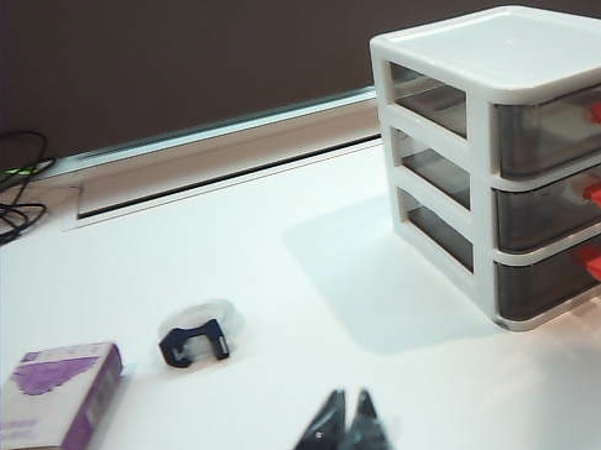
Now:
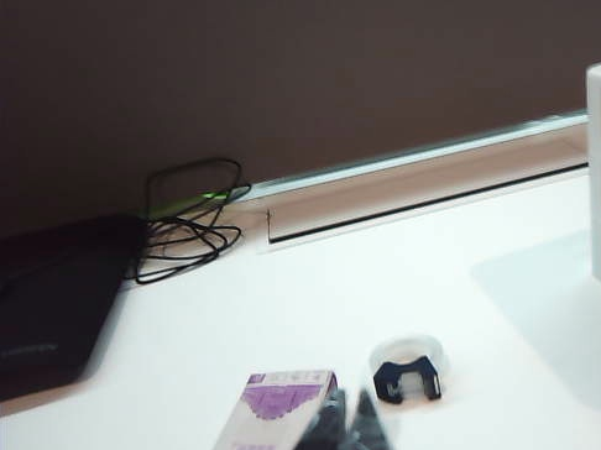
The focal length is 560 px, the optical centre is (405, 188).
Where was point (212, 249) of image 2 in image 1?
[12, 228]
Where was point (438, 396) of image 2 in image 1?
[226, 355]
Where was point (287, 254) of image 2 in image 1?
[94, 229]
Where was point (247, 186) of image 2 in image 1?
[52, 159]
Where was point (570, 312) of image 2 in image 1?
[366, 266]
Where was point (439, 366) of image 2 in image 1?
[229, 327]
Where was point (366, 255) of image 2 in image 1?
[178, 225]
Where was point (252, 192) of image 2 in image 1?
[64, 165]
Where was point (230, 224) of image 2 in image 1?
[36, 201]
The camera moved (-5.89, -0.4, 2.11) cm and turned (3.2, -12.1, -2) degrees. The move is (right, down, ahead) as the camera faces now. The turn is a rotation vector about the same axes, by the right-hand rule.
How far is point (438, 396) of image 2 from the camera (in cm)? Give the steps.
Same point in image 1: (226, 355)
Lens distortion: small
Corrected for the turn = (226, 355) rotated by (-3.2, 12.1, 2) degrees = (342, 377)
Shift in x = 342 - 438 = -96 px
Pixels from centre = 342 - 405 = -63 px
Depth = (focal length * move right - pixels from centre * move ahead) / shift = (560 * (-5.89) - (-63) * 2.11) / (-96) = (-3298.4 - (-132.93)) / (-96) = -3165.47 / (-96) = 33.0 cm
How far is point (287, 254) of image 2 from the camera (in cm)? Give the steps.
Same point in image 1: (94, 229)
Lens distortion: small
Corrected for the turn = (94, 229) rotated by (-3.2, 12.1, 2) degrees = (232, 248)
Shift in x = 232 - 287 = -55 px
Pixels from centre = 232 - 405 = -173 px
Depth = (focal length * move right - pixels from centre * move ahead) / shift = (560 * (-5.89) - (-173) * 2.11) / (-55) = (-3298.4 - (-365.03)) / (-55) = -2933.37 / (-55) = 53.3 cm
